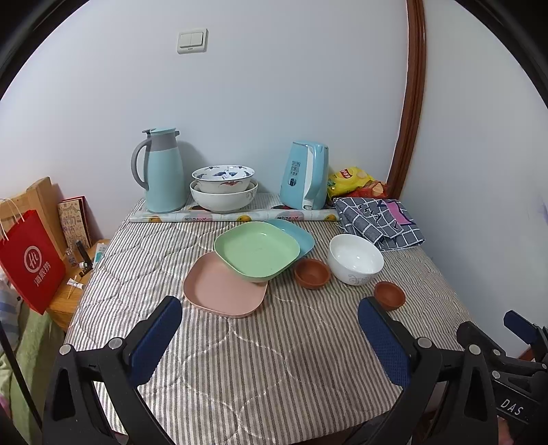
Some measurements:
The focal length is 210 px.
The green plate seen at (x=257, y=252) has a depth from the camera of 0.42m.
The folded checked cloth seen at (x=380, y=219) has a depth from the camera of 0.56m.
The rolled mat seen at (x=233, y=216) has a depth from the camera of 0.54m.
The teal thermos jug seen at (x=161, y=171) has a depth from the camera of 0.49m.
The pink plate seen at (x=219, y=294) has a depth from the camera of 0.35m.
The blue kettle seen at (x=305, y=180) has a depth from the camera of 0.57m.
